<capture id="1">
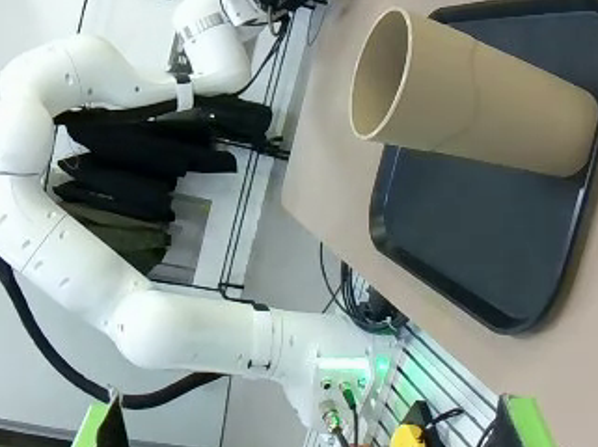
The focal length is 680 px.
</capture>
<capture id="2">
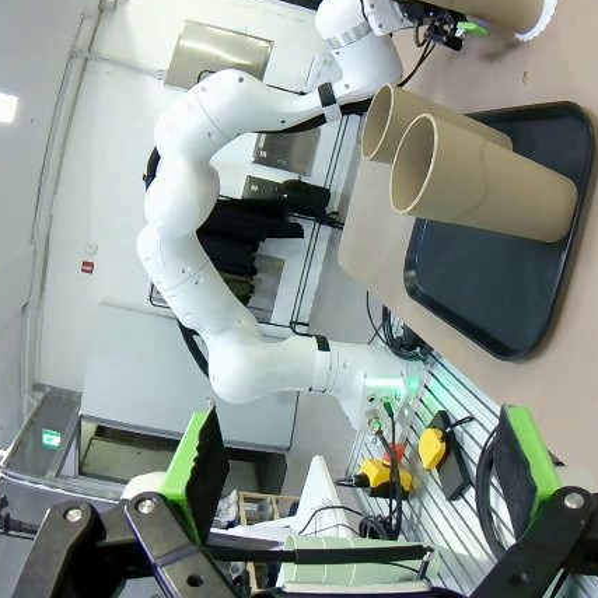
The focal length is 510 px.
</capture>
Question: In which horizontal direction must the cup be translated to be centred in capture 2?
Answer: Left

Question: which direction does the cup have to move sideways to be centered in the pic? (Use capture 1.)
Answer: Left

